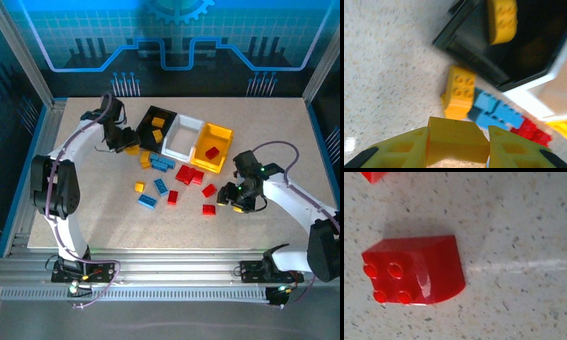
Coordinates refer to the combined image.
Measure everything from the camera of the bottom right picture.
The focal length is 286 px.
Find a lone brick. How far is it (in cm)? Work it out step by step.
Position in the image: (413, 270)
Edges: (366, 274), (462, 268)
Size in the image = sqrt((462 - 366)^2 + (274 - 268)^2) = 96 px
Physical size: about 5.0 cm
Distance = focal length * physical size / size in the image = 286 * 5.0 / 96 = 14.9 cm
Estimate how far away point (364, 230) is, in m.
0.168
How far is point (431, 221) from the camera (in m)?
0.150
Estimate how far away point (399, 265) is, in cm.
13.9
